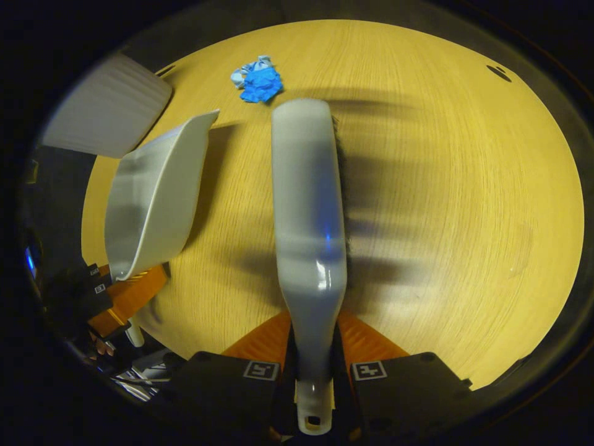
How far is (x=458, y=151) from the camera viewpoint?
0.337 ft

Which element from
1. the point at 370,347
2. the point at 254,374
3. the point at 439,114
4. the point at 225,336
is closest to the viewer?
the point at 254,374

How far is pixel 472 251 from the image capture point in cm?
9.6

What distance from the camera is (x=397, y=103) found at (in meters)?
0.118

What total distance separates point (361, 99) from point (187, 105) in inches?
8.51

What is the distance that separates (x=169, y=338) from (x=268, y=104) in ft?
1.068

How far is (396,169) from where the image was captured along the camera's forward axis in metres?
0.117

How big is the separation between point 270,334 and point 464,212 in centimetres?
15.3

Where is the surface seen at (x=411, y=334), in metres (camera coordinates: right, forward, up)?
(0.082, 0.105, -0.093)

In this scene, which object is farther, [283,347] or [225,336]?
[225,336]

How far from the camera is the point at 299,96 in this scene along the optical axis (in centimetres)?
14.4

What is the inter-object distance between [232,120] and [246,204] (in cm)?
10.1

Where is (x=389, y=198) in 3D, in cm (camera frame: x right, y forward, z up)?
(5.9, 11.7, 1.8)

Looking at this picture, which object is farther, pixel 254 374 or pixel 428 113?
pixel 428 113

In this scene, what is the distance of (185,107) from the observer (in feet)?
0.618

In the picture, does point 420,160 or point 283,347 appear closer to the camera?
point 283,347

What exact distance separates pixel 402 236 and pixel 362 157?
0.217 feet

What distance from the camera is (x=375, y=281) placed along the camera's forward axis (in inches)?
4.57

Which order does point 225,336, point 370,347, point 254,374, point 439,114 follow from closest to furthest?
point 254,374, point 370,347, point 439,114, point 225,336

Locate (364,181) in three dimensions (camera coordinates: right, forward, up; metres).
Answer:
(0.044, 0.123, 0.031)

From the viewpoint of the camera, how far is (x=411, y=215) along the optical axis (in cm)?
11.2

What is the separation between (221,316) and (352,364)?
132 mm

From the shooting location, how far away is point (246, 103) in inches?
6.29
